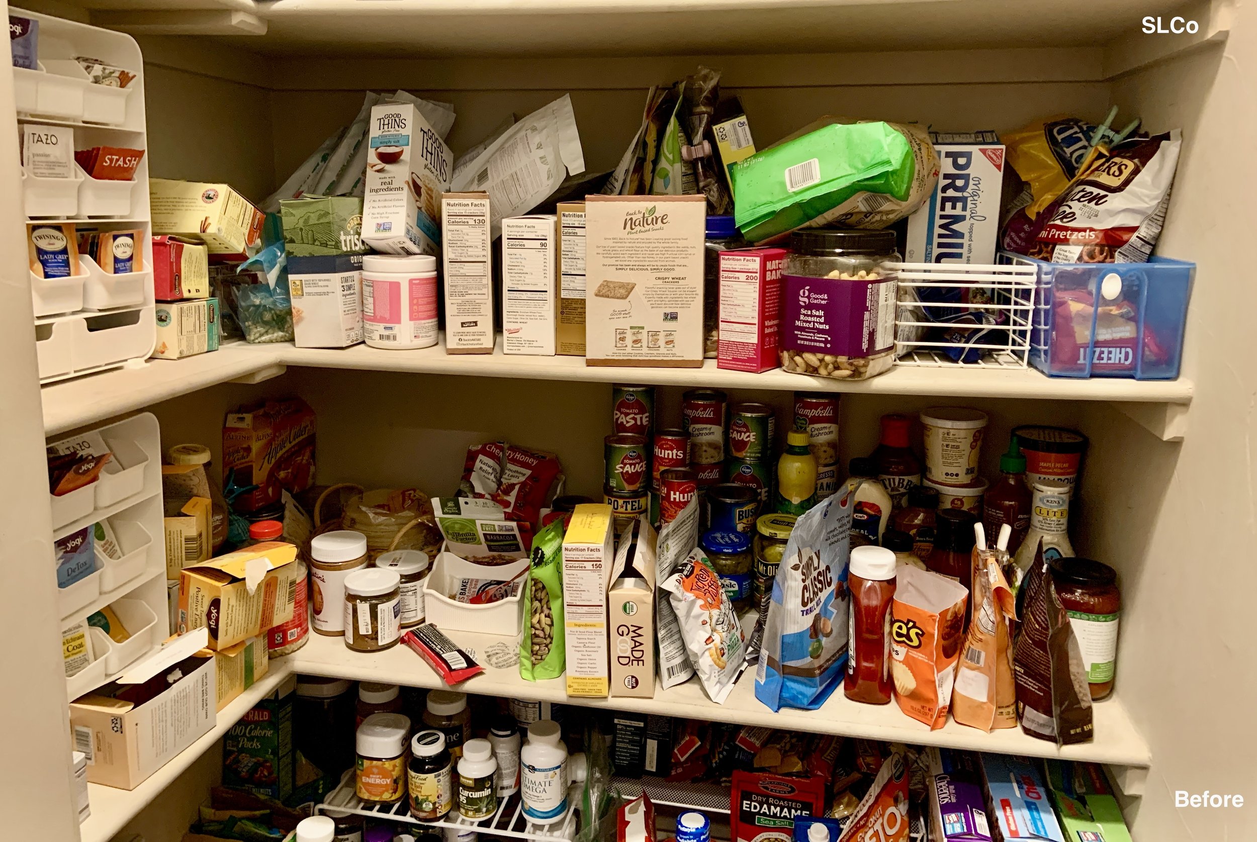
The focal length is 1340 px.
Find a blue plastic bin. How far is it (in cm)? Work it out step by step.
Pixel: (1110, 317)
Opposite edges: (1035, 317), (1185, 317)
Span in the image = 1185 - 1035 = 150 px
Real span ≈ 19.0 cm
Depth = focal length × real span / span in the image = 1340 × 19.0 / 150 = 169.7 cm
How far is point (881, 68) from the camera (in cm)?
197.2
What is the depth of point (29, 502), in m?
1.308
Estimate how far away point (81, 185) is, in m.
1.641
